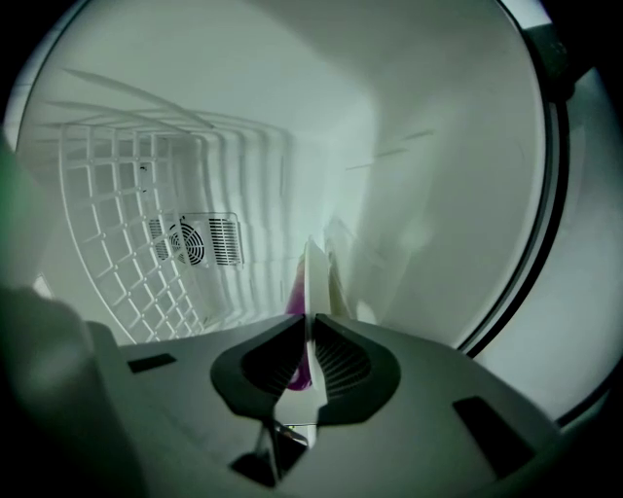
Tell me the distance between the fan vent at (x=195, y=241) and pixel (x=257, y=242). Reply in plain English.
approx 4.4 in
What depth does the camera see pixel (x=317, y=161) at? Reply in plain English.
Close to 7.5 in.
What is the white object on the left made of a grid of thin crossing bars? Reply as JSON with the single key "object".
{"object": "wire rack"}
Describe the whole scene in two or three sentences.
A gripper with two dark, ridged fingertips reaches into a pale, box-like compartment that looks like the inside of a fridge or freezer. A thin white and purple item is between the fingertips. A white wire rack stands on the left, and a vented panel with a round grille is on the far wall.
